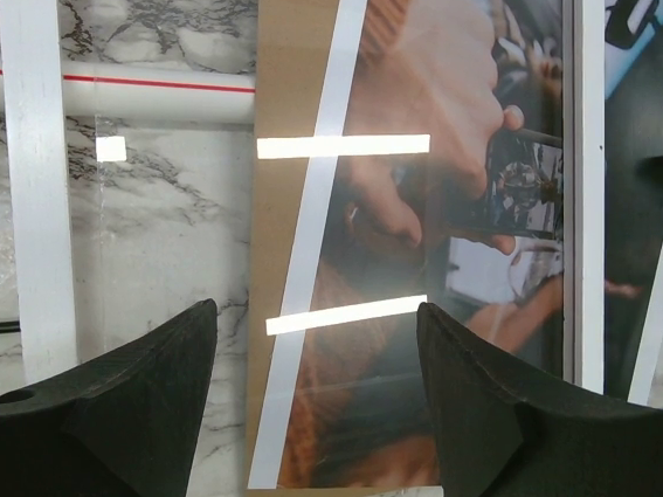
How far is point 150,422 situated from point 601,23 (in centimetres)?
34.8

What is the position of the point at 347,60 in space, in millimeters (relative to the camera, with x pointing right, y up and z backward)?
(9, 104, -255)

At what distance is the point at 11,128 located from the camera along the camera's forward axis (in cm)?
18.6

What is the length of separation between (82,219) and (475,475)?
21.7 centimetres

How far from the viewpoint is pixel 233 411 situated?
250mm

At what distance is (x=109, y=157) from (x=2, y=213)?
0.180 feet

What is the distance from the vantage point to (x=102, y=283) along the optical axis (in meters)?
0.231

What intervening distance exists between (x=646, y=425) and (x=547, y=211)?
0.964 feet

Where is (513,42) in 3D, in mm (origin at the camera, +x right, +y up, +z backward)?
(119, 134, -296)

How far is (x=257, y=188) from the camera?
0.787ft

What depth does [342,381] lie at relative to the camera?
26.1 cm

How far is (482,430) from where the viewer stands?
82 millimetres

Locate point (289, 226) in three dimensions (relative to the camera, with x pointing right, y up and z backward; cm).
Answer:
(-2.3, 1.2, -24.7)

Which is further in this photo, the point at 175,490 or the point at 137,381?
the point at 175,490

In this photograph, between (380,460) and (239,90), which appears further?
(380,460)

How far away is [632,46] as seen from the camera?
335 mm

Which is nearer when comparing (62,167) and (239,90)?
(62,167)

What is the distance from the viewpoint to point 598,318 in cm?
30.6

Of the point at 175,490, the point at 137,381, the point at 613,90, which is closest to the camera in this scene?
the point at 137,381

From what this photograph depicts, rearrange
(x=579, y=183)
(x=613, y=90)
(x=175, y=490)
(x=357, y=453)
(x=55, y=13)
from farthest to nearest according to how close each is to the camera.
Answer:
1. (x=613, y=90)
2. (x=579, y=183)
3. (x=357, y=453)
4. (x=55, y=13)
5. (x=175, y=490)

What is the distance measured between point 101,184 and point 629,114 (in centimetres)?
36.1

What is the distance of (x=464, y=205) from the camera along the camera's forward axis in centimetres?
28.7

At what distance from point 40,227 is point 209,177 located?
8.9 centimetres
